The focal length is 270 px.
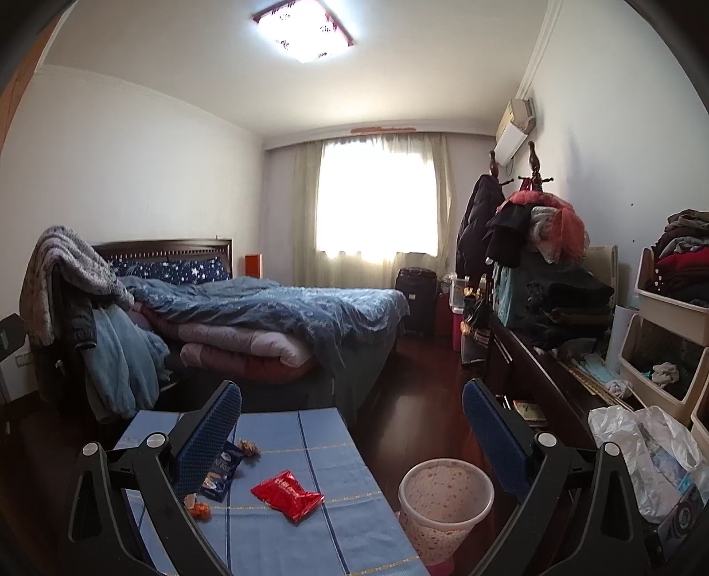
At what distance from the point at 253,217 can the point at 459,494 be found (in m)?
3.796

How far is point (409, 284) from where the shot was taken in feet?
9.550

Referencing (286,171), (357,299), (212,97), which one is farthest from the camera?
(286,171)

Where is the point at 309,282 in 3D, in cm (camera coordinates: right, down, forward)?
(-55.3, -28.3, 357.9)

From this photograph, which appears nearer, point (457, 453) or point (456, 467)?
point (456, 467)

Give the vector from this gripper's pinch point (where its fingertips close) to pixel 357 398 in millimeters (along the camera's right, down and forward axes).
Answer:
(33, 416, 1116)

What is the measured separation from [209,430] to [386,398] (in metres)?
1.740

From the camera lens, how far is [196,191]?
2.477 m

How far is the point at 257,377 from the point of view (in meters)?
0.786

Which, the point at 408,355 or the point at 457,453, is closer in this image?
the point at 457,453

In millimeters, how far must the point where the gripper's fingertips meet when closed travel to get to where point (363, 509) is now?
387

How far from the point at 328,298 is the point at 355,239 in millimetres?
2423

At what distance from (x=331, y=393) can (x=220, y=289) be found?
5.695 ft

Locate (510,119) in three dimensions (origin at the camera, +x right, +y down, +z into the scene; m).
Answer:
(1.361, -1.574, 1.615)

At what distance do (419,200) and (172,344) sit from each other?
2957 millimetres

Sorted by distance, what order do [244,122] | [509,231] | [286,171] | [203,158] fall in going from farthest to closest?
[286,171] > [244,122] > [203,158] > [509,231]

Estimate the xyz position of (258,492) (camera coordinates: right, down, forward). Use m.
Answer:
(-0.166, 0.337, 0.381)

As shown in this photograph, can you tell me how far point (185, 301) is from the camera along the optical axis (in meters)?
0.992

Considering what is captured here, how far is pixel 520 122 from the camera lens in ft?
5.159

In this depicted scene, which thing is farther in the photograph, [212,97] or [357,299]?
[212,97]

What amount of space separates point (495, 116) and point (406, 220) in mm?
1758

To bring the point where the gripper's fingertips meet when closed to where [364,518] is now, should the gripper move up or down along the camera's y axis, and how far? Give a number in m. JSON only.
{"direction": "down", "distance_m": 0.314}

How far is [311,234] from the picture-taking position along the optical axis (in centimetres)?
346.3

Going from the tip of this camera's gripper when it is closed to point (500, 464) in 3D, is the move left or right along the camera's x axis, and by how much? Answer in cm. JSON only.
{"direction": "right", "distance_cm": 5.4}

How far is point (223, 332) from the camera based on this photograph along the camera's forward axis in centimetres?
84.4

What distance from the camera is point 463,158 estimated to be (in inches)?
111.00

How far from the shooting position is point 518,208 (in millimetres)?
933
